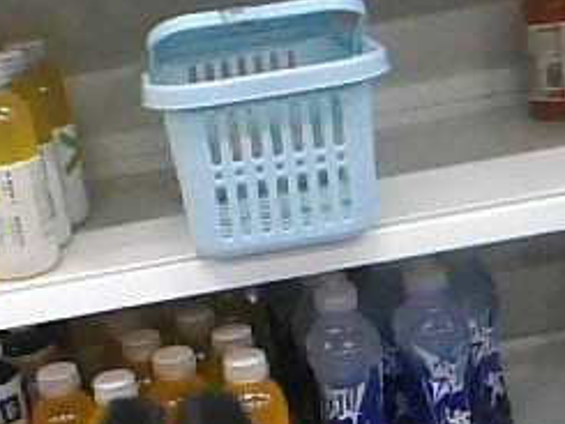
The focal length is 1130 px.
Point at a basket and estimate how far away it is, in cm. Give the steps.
Location: (273, 144)
Endpoints: (169, 142), (375, 113)
Apparent span = √((375 - 169)² + (142 - 113)²) = 208 px
True span ≈ 16.5 cm
Depth = focal length × true span / apparent span = 1130 × 16.5 / 208 = 89.6 cm
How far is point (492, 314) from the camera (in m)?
1.148
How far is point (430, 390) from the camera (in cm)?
107.6
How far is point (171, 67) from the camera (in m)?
1.027
